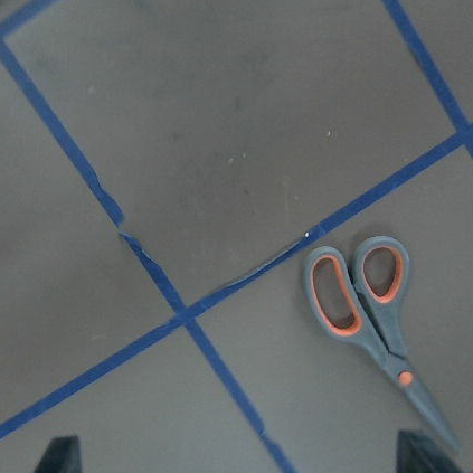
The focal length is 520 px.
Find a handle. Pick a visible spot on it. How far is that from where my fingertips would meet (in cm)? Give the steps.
Where the fingertips would meet: pixel (235, 446), depth ≈ 16.0 cm
Handle: pixel (385, 308), depth ≈ 38.0 cm
Ahead = object depth - fingertip depth = 38.0 - 16.0 = 22.0 cm
Right of the fingertips ≈ 12.6 cm
Down from the fingertips ≈ -2.2 cm
Distance = sqrt(ahead^2 + right^2 + down^2) = sqrt(22.0^2 + 12.6^2 + (-2.2)^2) = 25.4 cm
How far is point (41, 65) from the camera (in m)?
0.35
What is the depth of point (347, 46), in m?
0.35
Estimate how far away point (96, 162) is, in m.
0.36
